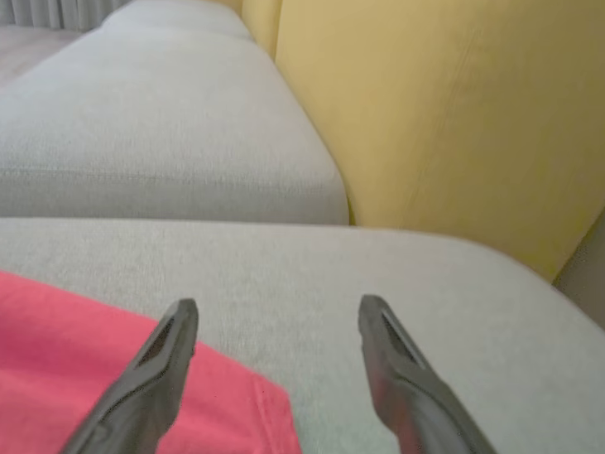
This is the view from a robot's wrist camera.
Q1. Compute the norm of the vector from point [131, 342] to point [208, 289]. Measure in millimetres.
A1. approx. 98 mm

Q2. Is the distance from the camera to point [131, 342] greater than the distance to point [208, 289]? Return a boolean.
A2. false

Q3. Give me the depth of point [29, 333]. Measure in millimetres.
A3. approx. 155 mm

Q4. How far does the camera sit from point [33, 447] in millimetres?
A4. approx. 124 mm

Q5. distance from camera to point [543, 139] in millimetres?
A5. approx. 484 mm

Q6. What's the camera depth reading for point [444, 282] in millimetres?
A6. approx. 339 mm

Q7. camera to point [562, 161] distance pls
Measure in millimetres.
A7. approx. 505 mm

